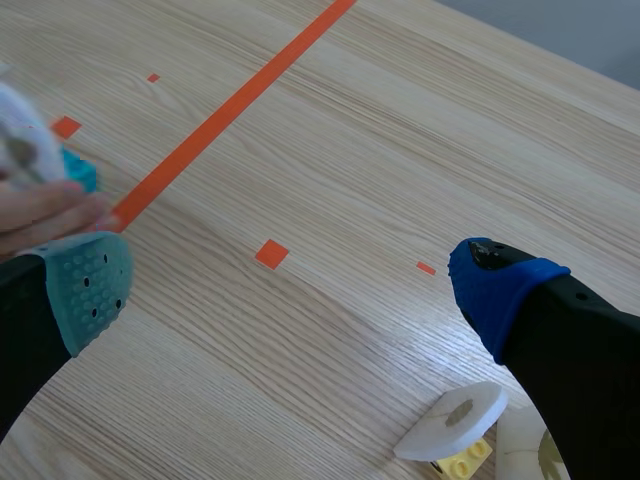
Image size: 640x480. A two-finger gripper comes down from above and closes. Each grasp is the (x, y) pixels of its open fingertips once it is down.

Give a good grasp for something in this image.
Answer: [[446, 374], [475, 473]]

